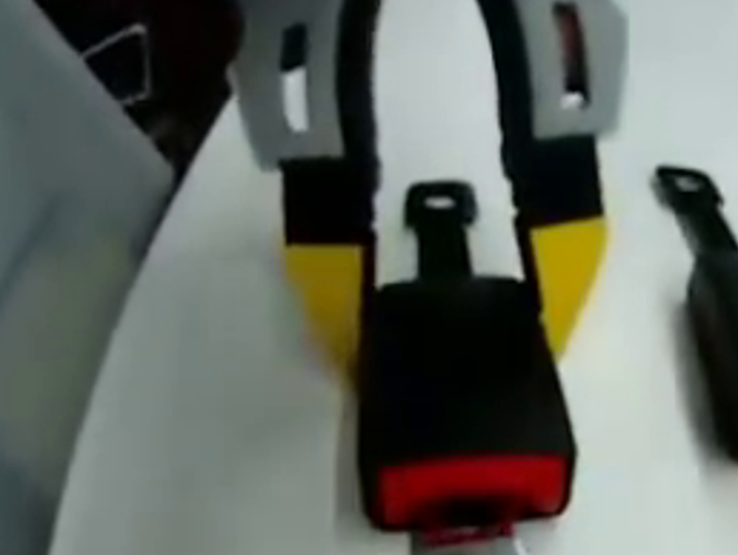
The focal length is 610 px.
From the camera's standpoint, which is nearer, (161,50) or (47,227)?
(47,227)

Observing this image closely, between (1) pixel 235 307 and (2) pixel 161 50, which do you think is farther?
(2) pixel 161 50

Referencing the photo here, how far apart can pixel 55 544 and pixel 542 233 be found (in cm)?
16.6

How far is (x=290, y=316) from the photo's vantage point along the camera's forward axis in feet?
0.685

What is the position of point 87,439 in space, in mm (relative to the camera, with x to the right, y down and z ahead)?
(-95, 47, 181)

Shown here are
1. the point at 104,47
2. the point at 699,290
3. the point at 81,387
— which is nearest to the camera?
the point at 699,290

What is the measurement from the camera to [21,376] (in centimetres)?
19.0

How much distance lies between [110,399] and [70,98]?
140 mm

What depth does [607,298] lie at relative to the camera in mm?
197

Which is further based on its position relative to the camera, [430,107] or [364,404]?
[430,107]

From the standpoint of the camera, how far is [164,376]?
196 mm

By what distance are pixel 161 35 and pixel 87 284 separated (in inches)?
64.05

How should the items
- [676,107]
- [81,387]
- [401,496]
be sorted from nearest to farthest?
1. [401,496]
2. [81,387]
3. [676,107]

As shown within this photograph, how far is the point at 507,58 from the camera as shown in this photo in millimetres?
146

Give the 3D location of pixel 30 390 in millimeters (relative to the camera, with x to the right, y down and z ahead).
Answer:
(-122, 32, 191)

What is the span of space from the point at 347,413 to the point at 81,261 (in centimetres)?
13.8

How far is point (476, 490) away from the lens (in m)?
0.127

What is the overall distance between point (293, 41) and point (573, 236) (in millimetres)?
88

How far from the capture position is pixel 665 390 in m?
0.165

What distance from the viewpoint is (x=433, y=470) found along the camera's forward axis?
125 millimetres

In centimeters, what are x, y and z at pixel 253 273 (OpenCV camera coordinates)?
(-4.4, -0.3, 23.0)

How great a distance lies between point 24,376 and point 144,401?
50 millimetres

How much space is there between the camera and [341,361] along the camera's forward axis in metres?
0.176
